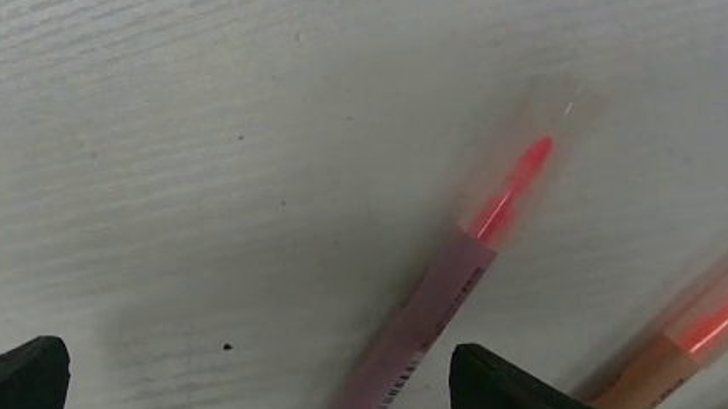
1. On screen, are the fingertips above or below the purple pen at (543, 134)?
Below
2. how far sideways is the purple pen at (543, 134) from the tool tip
2.5 inches right
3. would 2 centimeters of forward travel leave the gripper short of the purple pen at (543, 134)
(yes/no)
Yes
